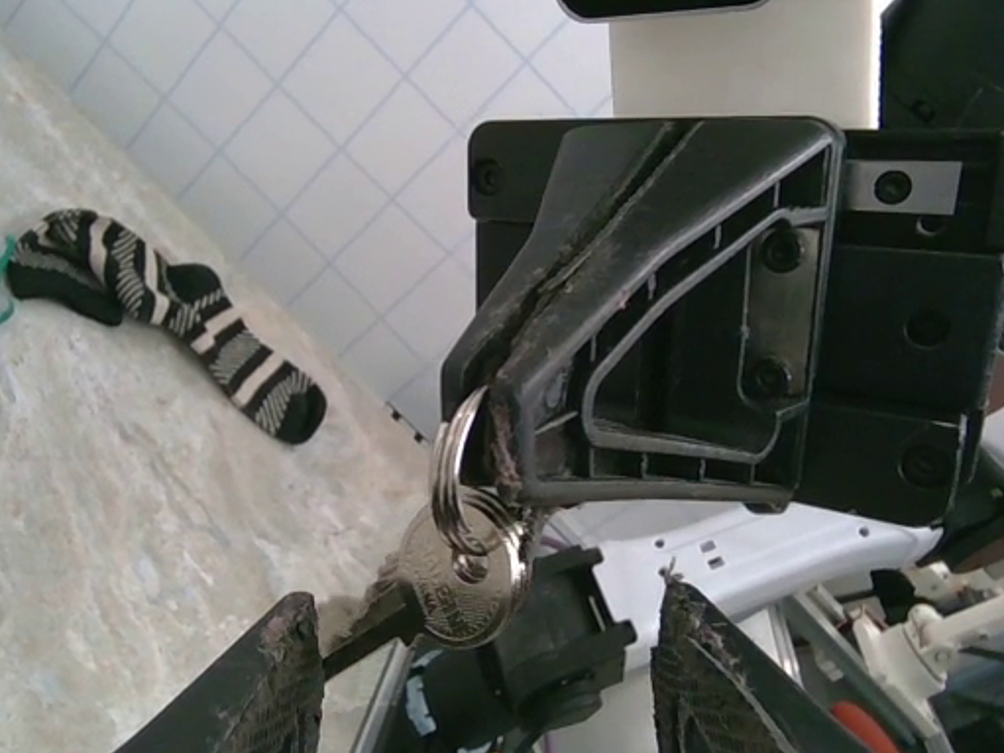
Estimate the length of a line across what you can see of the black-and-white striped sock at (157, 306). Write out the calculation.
True span ~ 23.1 cm
Opposite edges: (25, 234), (325, 398)
Span in pixels = sqrt((325 - 25)**2 + (398 - 234)**2) = 342 px
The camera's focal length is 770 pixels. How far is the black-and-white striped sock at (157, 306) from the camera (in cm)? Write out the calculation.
Distance = focal length * true span / span in pixels = 770 * 23.1 / 342 = 52.0 cm
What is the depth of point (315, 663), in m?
0.090
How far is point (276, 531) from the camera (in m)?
0.500
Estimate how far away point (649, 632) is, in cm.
41.7
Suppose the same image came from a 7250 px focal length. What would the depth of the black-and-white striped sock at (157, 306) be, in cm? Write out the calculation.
Distance = focal length * true span / span in pixels = 7250 * 23.1 / 342 = 489.7 cm
